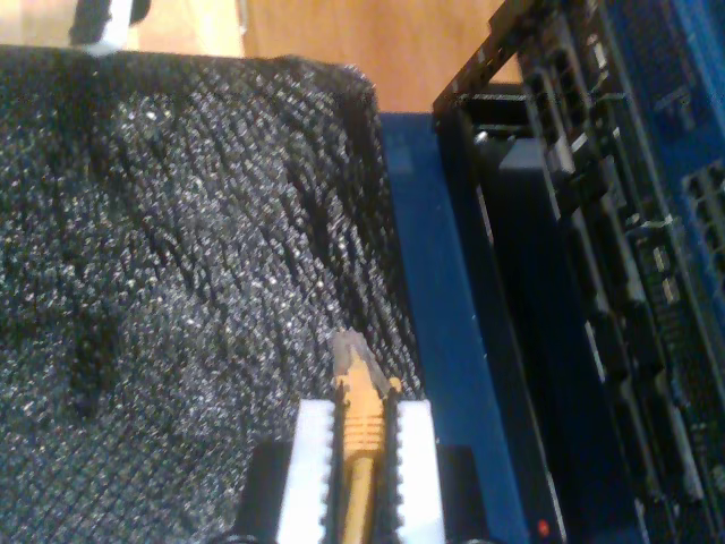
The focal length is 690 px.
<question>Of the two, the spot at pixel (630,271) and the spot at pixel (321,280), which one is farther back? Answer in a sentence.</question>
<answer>When the spot at pixel (630,271) and the spot at pixel (321,280) are compared by camera distance, the farther is the spot at pixel (321,280).</answer>
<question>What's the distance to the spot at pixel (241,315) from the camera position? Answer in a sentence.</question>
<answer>From the lens, the spot at pixel (241,315) is about 449 mm away.</answer>
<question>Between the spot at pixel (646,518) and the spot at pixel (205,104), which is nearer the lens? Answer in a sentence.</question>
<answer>Between the spot at pixel (205,104) and the spot at pixel (646,518), the one that comes first in depth is the spot at pixel (646,518).</answer>
